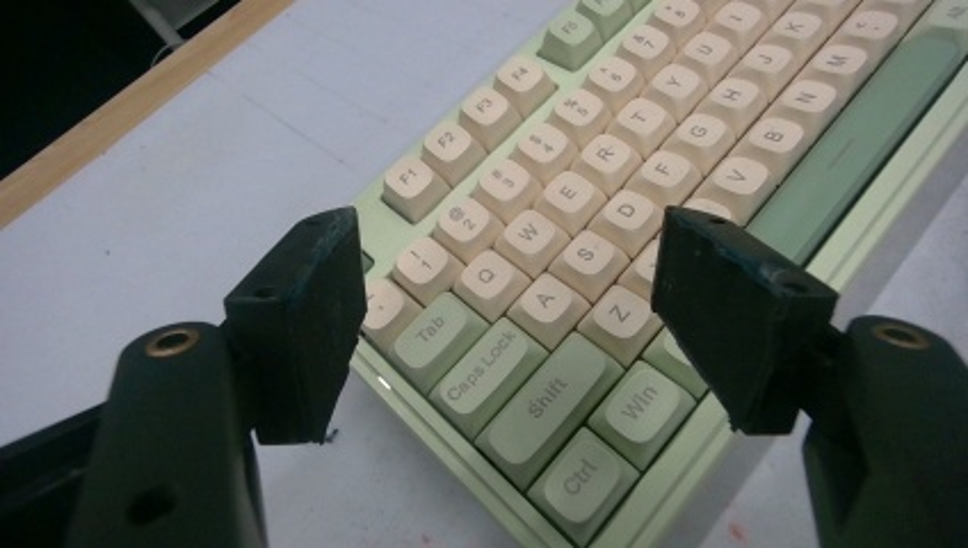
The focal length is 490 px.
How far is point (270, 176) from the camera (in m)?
0.24
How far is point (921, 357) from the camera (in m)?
0.07
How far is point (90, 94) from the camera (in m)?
1.26
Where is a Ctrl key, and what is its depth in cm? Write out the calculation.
Position in the image: (578, 489)
Edge pixels: (555, 519), (613, 451)
Apparent size = √((613 − 555)² + (519 − 451)²) = 89 px
Real size ≈ 2.1 cm
Depth = focal length × real size ÷ apparent size = 490 × 2.1 ÷ 89 = 11.6 cm
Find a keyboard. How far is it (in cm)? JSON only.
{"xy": [768, 113], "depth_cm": 16.0}
